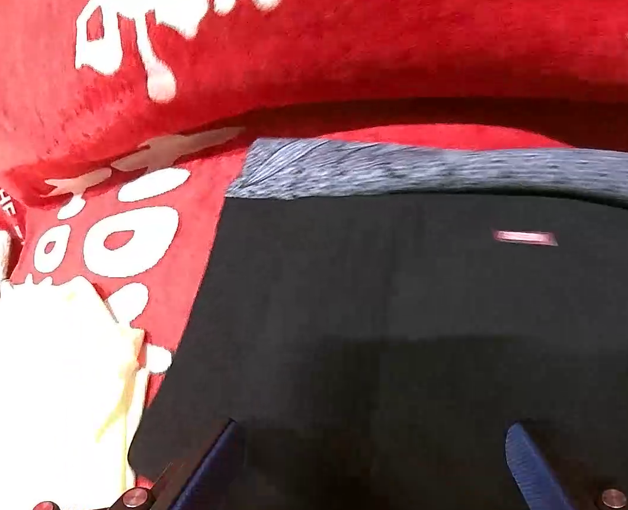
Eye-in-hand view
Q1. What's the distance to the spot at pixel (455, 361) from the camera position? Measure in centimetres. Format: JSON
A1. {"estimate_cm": 11.9}

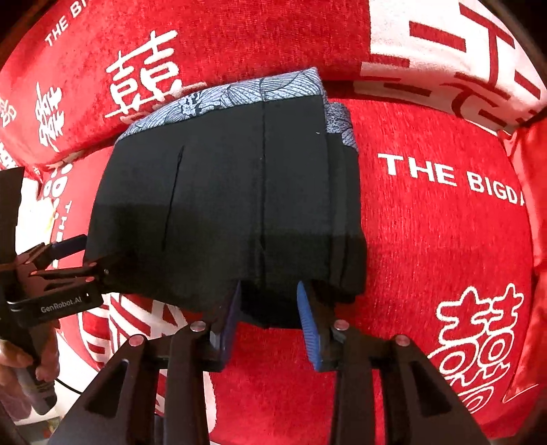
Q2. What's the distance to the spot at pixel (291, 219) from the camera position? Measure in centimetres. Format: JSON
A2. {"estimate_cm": 12.7}

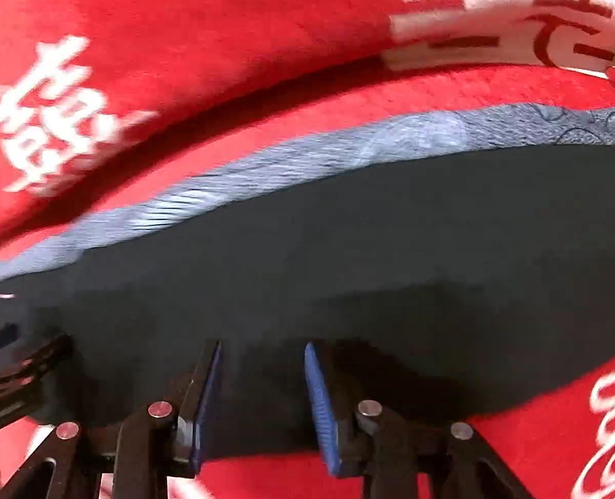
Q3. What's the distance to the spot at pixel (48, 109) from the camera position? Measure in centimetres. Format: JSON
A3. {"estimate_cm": 15.5}

